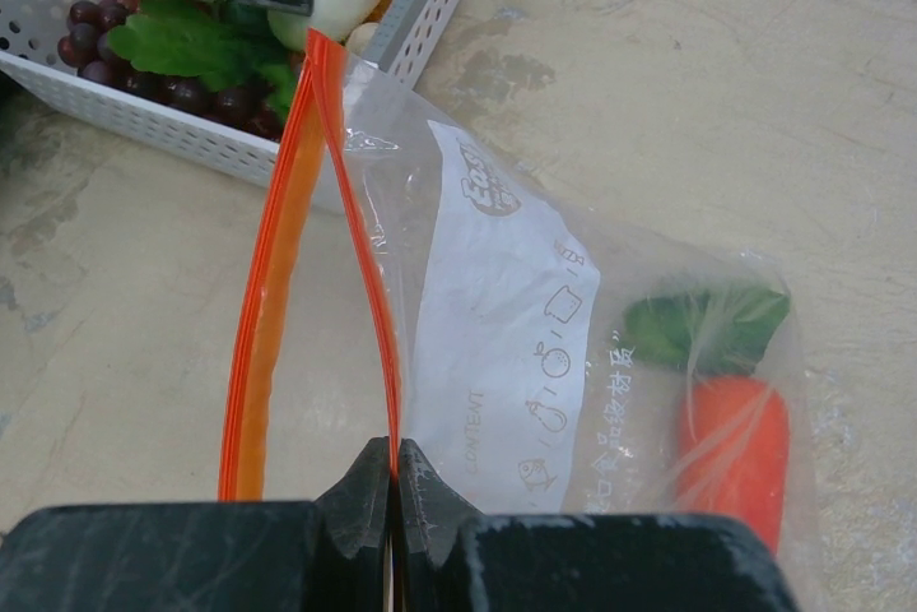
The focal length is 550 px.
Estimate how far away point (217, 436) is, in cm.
32.9
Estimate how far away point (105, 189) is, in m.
0.40
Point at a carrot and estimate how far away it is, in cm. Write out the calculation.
Position in the image: (735, 415)
Edge pixels: (682, 456), (786, 467)
Size in pixels = sqrt((786 - 682)**2 + (467 - 456)**2) = 105 px
Physical size ~ 4.9 cm
Distance from the camera = focal length * physical size / size in pixels = 550 * 4.9 / 105 = 25.7 cm
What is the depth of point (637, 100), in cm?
34.5
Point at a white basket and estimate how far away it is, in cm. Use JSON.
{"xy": [12, 31], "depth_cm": 37.9}
